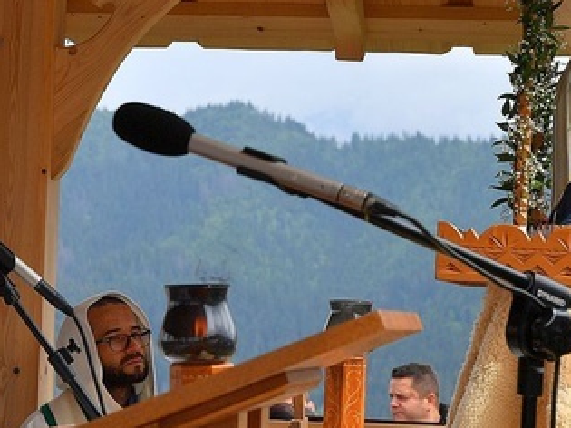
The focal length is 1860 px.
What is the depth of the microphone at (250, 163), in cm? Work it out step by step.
Opposite edges: (113, 116), (396, 211)
Physical span across the view ≈ 33.3 cm
Span in the image = √((396 − 113)² + (211 − 116)²) = 299 px
Depth = focal length × physical span / span in the image = 1860 × 33.3 / 299 = 207.2 cm
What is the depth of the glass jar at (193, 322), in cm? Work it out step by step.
Opposite edges: (198, 282), (198, 364)
Physical span across the view ≈ 12.3 cm
Span in the image = 364 − 282 = 82 px
Depth = focal length × physical span / span in the image = 1860 × 12.3 / 82 = 279.0 cm
